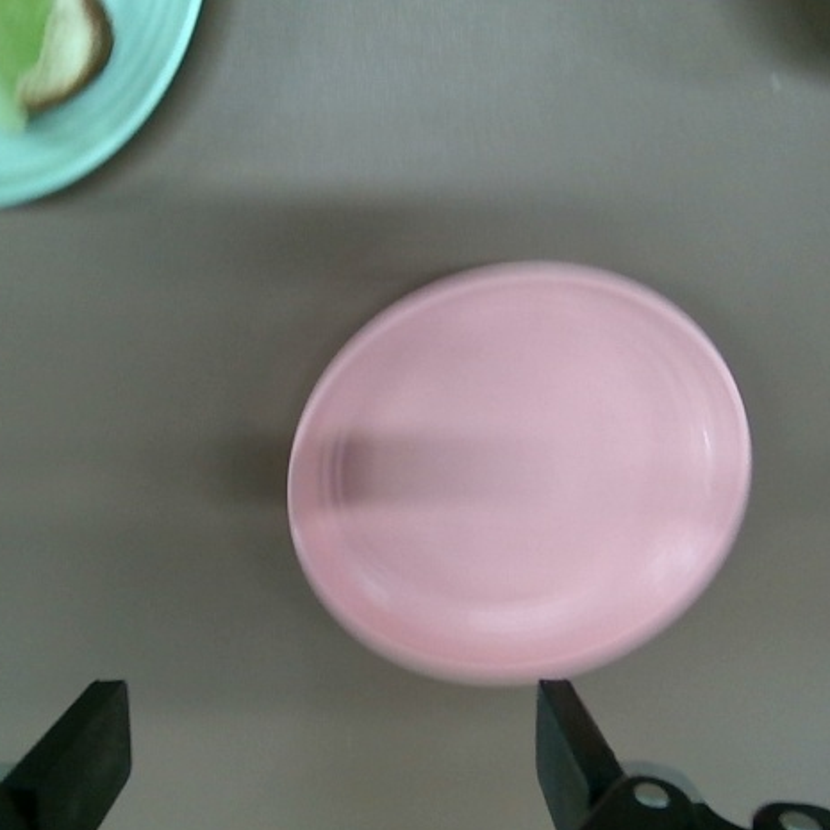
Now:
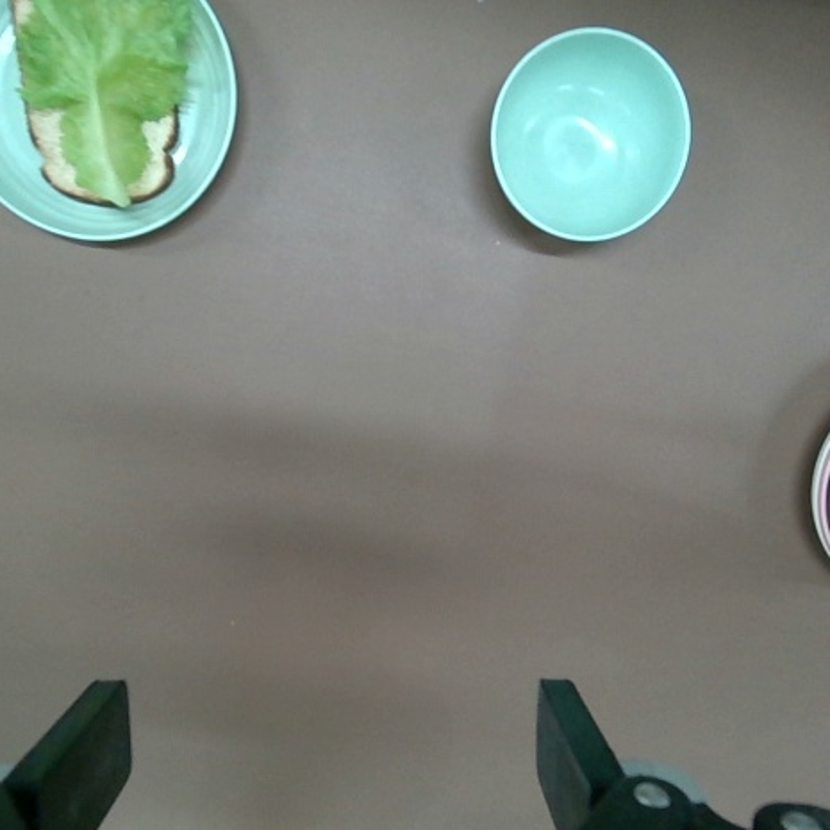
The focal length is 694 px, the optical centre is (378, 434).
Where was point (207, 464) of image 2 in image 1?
[275, 543]
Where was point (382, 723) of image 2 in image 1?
hidden
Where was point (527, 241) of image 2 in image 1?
out of view
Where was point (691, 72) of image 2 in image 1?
out of view
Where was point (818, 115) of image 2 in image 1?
out of view
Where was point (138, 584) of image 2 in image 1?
[201, 711]
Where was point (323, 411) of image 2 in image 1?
[457, 437]
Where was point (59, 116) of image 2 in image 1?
out of view
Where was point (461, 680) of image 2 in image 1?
[684, 768]
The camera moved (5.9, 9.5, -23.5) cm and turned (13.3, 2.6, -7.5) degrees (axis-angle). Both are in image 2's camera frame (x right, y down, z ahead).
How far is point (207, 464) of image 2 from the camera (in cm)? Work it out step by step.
Match in image 1: (275, 543)
Lens distortion: small
Corrected for the turn = (275, 543) rotated by (-13.3, -2.6, 7.5) degrees = (209, 701)
Disparity in y = 701 − 464 = 237 px
Pixels from centre = 701 − 434 = 267 px
Depth = (focal length × move down − pixels from centre × move ahead) ÷ disparity = (694 × 9.5 − 267 × (-23.5)) ÷ 237 = (6593 − (-6274.5)) ÷ 237 = 12867.5 ÷ 237 = 54.3 cm
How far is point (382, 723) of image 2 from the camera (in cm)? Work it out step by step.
Match in image 1: hidden, so can't triangulate
Estimated depth ≈ 59.0 cm
